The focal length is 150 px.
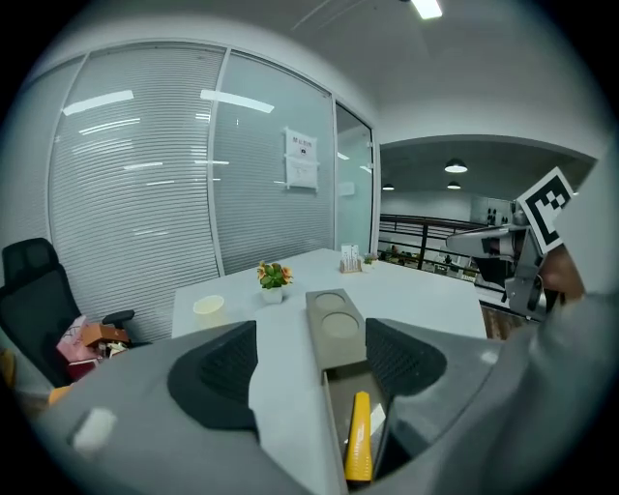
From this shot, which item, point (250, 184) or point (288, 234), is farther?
point (288, 234)

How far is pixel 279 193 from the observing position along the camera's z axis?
1000mm

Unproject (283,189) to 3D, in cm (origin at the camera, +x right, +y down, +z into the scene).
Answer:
(-20.3, -45.3, 101.7)

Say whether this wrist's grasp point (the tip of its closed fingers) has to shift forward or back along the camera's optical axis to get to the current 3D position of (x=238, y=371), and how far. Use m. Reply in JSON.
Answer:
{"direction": "back", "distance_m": 0.051}

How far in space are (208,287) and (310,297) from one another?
48.0cm

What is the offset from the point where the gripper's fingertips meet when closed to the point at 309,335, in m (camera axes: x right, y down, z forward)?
(-0.014, 0.159, 0.223)

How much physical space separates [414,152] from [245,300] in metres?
5.456

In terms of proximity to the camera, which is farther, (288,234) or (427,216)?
(427,216)

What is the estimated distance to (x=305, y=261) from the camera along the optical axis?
0.872 m

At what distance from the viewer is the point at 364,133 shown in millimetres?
1624

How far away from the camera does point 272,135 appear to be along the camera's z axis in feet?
2.808

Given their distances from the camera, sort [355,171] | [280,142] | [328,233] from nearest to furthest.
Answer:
[280,142] < [328,233] < [355,171]

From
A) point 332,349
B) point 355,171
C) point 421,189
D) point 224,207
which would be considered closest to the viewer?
point 332,349

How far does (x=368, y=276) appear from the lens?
2.116ft

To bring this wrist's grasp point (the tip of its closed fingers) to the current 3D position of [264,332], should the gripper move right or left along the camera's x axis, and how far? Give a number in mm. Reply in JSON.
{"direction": "left", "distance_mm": 130}

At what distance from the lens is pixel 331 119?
1.149 meters

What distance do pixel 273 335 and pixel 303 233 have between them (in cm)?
95.5

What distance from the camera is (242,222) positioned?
0.875m

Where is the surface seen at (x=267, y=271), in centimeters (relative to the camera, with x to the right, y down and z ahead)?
(-13.2, 6.2, 42.3)

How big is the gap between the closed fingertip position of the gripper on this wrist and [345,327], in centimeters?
21.2

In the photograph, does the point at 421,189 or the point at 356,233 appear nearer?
the point at 356,233

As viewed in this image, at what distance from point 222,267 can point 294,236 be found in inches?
22.77

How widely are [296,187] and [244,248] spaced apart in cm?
60.8

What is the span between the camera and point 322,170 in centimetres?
121.5

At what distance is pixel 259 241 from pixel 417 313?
37.34 inches

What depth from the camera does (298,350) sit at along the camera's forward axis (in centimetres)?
29.1

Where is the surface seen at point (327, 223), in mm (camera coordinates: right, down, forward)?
(152, -257, 1384)
